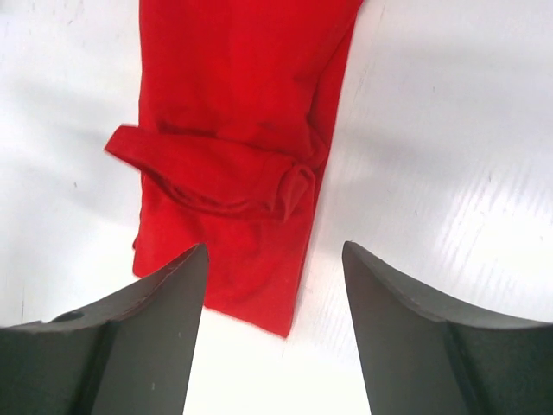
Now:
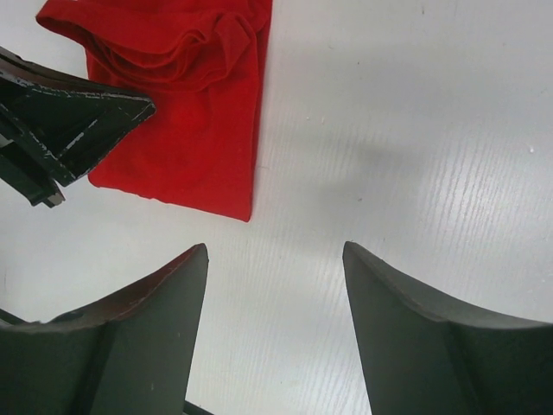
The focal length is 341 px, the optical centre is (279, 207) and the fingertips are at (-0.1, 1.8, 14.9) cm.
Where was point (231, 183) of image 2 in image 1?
[275, 305]
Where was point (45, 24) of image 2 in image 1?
[110, 154]
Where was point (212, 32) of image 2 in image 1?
[276, 193]
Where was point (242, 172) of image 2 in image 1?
[286, 299]
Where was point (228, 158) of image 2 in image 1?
[275, 284]
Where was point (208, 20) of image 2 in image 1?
[275, 183]
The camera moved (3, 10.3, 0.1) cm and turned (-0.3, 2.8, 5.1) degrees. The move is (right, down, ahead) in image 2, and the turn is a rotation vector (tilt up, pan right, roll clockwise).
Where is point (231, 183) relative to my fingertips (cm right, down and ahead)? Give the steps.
In image 1: (275, 305)
Lens distortion: small
Corrected for the turn = (275, 305) rotated by (0.3, -2.8, -5.1) degrees = (267, 304)
Shift in y = 304 - 183 = 121 px
Pixels from centre = 304 - 207 = 97 px
Depth = (focal length · move down - pixels from centre · move ahead) / shift = (341 · 10.3 - 97 · 0.1) / 121 = (3512.3 - 9.7) / 121 = 3502.6 / 121 = 28.9 cm
Right of the camera = (x - centre x) · depth / focal length = (231 - 279) · 28.9 / 341 = -4.1 cm
Down from the camera = (y - centre y) · depth / focal length = (183 - 207) · 28.9 / 341 = -2.0 cm
From the fingertips = (right, down, depth) - fingertips = (-4.1, -2.0, 28.9) - (-0.1, 1.8, 14.9) = (-4.0, -3.8, 14.0) cm
Would closing now pinch that exact spot? no
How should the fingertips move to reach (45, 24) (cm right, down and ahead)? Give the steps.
In image 1: (110, 154)
Lens distortion: small
Corrected for the turn = (110, 154) rotated by (0.3, -2.8, -5.1) degrees = (84, 167)
Shift in y = 167 - 24 = 143 px
Pixels from centre = 167 - 207 = -40 px
Depth = (focal length · move down - pixels from centre · move ahead) / shift = (341 · 10.3 - (-40) · 0.1) / 143 = (3512.3 - (-4)) / 143 = 3516.3 / 143 = 24.6 cm
Right of the camera ≈ -17.1 cm
Down from the camera ≈ -13.2 cm
From the fingertips = (right, down, depth) - fingertips = (-17.1, -13.2, 24.6) - (-0.1, 1.8, 14.9) = (-17.0, -15.0, 9.7) cm
Would closing now pinch that exact spot? no
